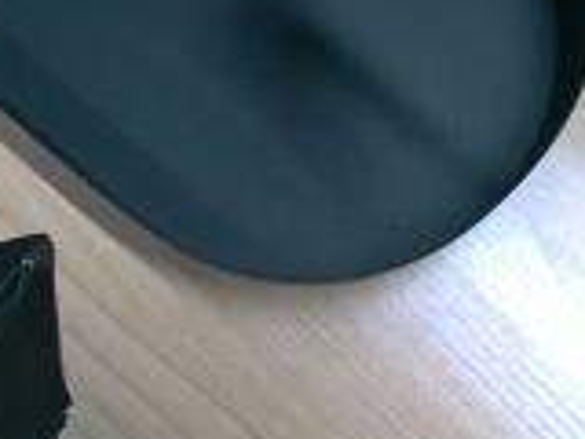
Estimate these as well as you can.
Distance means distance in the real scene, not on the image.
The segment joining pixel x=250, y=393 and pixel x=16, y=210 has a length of 0.09 m.
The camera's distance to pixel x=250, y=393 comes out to 0.23 m.
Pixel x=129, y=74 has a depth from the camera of 0.24 m.
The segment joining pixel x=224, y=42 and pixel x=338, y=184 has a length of 0.06 m.
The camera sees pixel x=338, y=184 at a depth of 0.23 m.
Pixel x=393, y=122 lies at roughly 0.24 m from the camera.
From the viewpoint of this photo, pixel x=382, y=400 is 0.22 m away.
